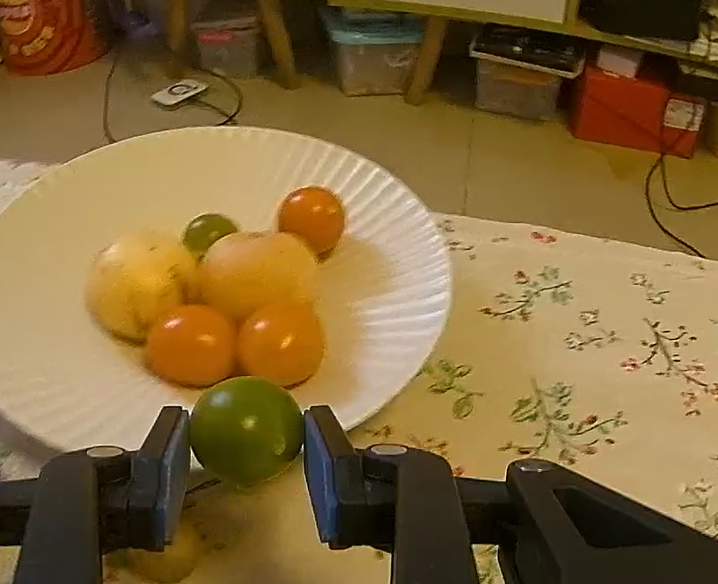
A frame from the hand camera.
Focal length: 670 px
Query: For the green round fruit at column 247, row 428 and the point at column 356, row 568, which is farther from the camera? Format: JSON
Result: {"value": "point at column 356, row 568"}
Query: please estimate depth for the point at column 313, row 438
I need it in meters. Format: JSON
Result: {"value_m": 0.128}
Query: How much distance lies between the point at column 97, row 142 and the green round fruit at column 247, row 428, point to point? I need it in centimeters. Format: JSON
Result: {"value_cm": 100.3}
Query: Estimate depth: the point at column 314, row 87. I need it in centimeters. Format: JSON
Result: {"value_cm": 116.4}
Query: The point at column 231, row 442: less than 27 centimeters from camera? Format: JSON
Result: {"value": true}
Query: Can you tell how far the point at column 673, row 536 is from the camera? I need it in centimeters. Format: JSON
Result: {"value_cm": 6.9}
